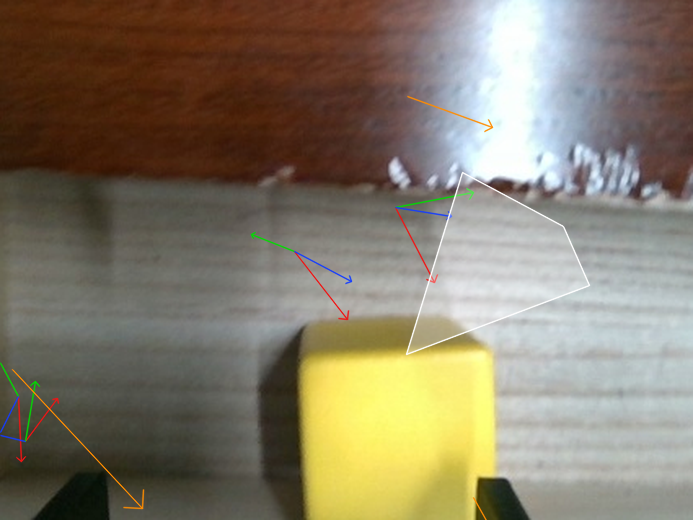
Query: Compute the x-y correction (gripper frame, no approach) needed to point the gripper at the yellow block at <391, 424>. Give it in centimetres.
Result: 2.4cm to the right, 1.7cm up
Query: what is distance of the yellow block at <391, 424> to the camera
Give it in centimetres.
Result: 16.6cm
